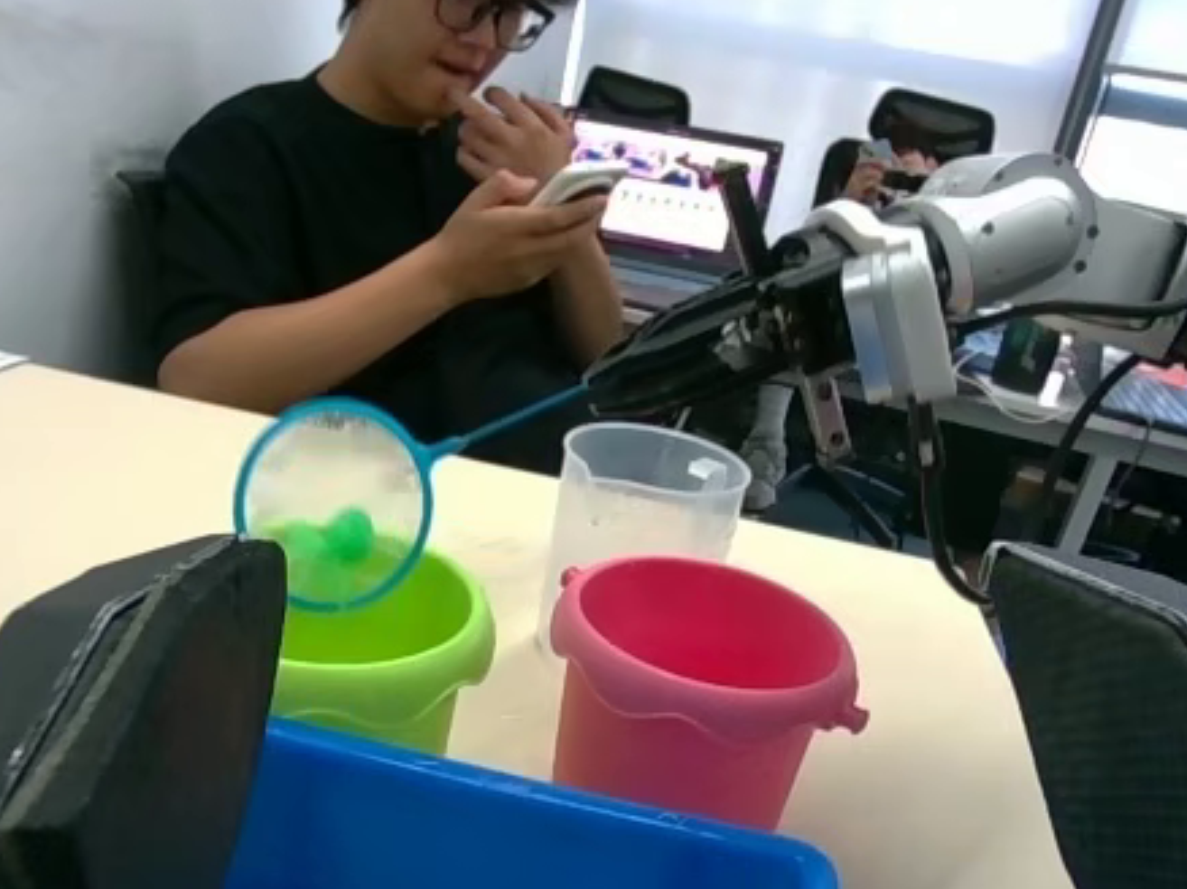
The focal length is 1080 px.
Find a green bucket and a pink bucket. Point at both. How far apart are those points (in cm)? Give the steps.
Green bucket: pixel (378, 670), depth ≈ 34.1 cm
Pink bucket: pixel (659, 692), depth ≈ 37.1 cm
Gap across the image ≈ 9.2 cm
Depth gap = 37.1 - 34.1 = 3.0 cm
Straight-line distance = sqrt(gap across the image^2 + depth gap^2) = sqrt(9.2^2 + 3.0^2) = 9.7 cm
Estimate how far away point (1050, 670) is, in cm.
8.8
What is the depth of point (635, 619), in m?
0.445
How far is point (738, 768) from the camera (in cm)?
37.3
